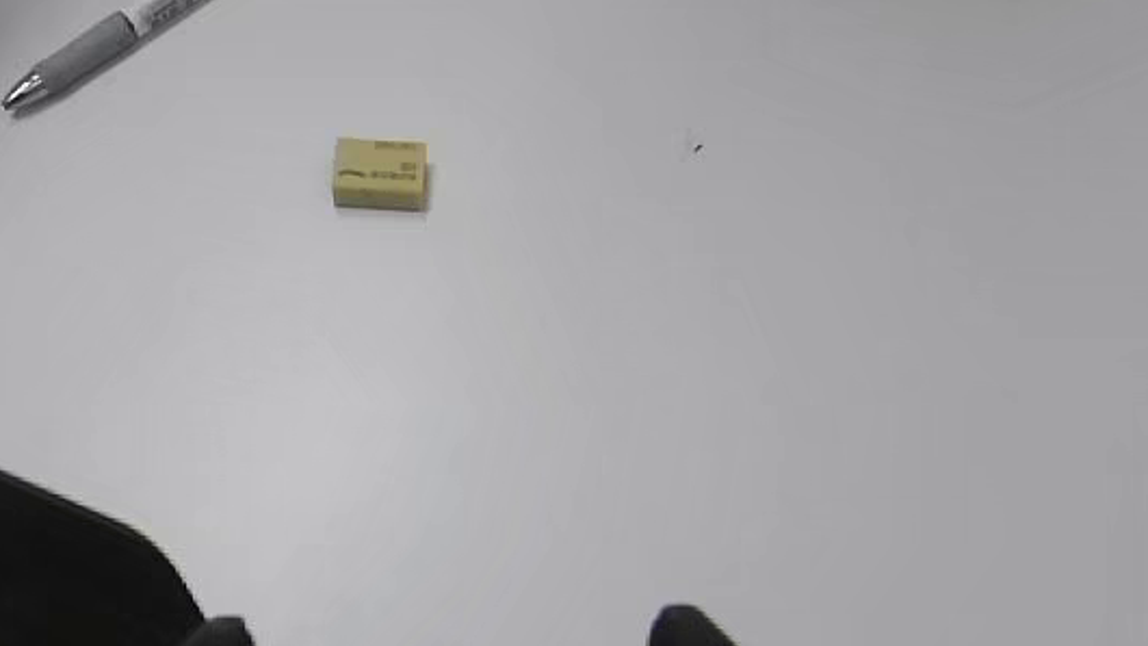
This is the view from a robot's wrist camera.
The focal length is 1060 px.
How wide does the hand have to open to take the eraser? In mm, please. A rough figure will do.
~31 millimetres
If I drew a straight line from the pen located at 128,27 to the eraser located at 380,174, how long would it be? In mm, please. A rough figure will do.
~115 millimetres
